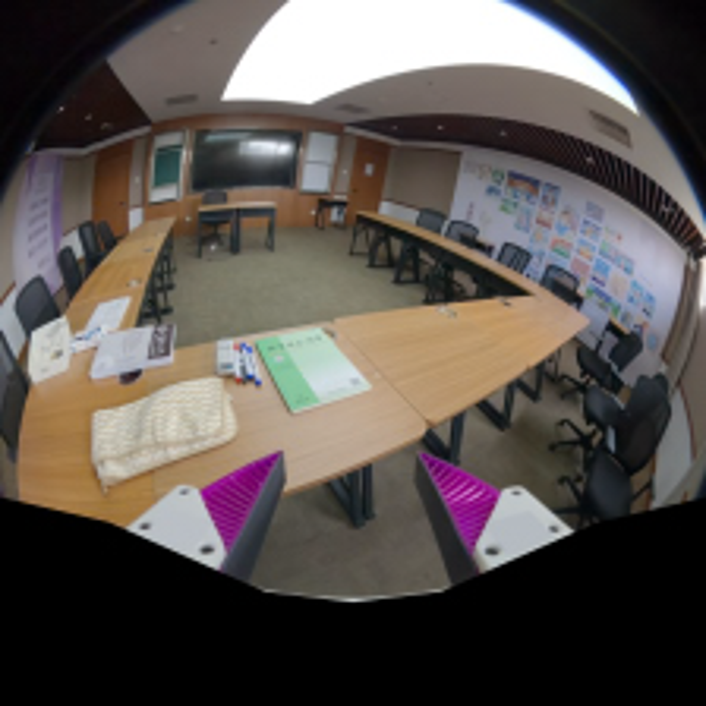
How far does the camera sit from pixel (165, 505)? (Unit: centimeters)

Roughly 7.4 cm.

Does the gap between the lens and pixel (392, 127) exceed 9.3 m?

Nope.

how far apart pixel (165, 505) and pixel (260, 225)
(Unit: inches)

Roughly 241.1 in.

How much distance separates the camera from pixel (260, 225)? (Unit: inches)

Roughly 204.7 in.

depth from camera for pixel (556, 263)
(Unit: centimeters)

Roughly 351.4 cm.

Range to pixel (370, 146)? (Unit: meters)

Roughly 5.349 m.

